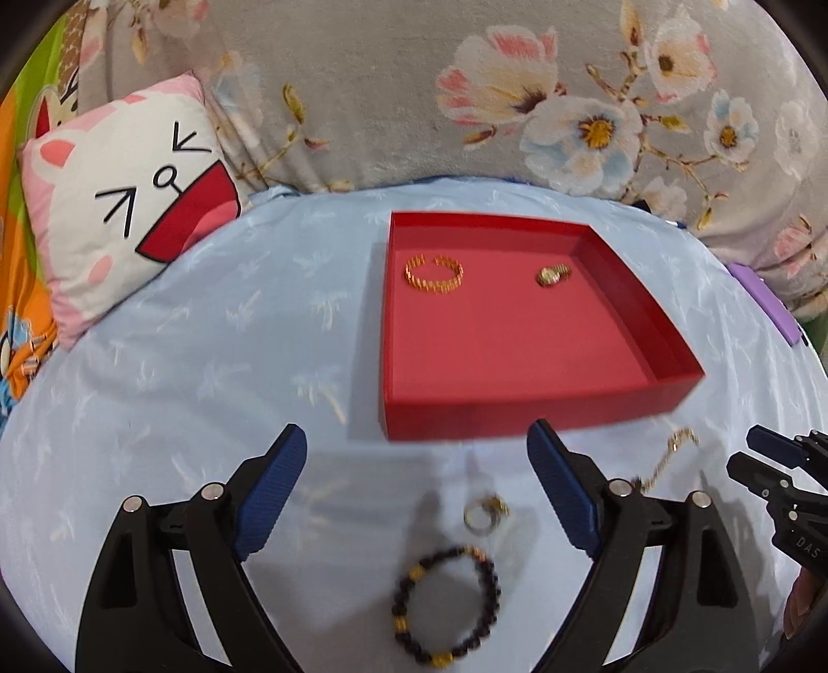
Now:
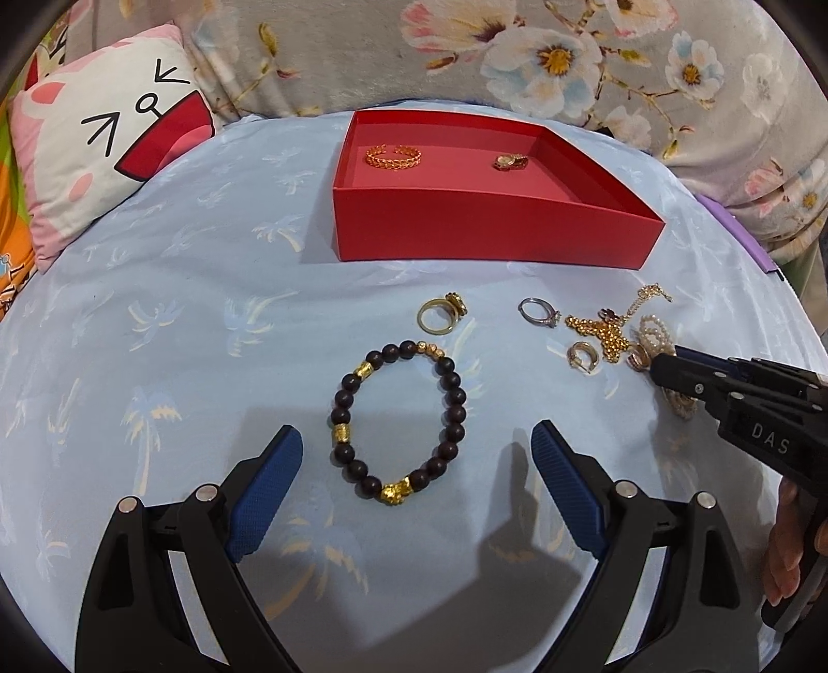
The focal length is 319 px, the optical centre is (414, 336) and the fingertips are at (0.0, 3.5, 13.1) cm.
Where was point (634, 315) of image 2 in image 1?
[661, 474]
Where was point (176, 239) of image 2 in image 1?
[209, 373]
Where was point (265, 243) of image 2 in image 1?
[308, 403]
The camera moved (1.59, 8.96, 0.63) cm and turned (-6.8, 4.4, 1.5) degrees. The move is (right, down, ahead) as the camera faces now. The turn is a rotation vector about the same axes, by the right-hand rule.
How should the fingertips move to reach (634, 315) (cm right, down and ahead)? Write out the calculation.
In image 1: (661, 474)
Lens distortion: too large to triangulate
Depth ≈ 17.9 cm
Right of the camera ≈ 15.0 cm
Down from the camera ≈ -1.4 cm
From the fingertips = (right, down, depth) - fingertips = (15.0, -1.4, 17.9) - (0.0, 3.5, 13.1) = (15.0, -4.9, 4.8) cm
Is that point where the fingertips would close? no
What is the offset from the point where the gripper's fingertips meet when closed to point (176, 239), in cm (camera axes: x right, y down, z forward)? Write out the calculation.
In image 1: (209, 373)
Lens distortion: too large to triangulate
Depth ≈ 20.2 cm
Right of the camera ≈ -19.8 cm
Down from the camera ≈ -8.0 cm
From the fingertips = (right, down, depth) - fingertips = (-19.8, -8.0, 20.2) - (0.0, 3.5, 13.1) = (-19.8, -11.5, 7.1) cm
Is that point where the fingertips would close? no
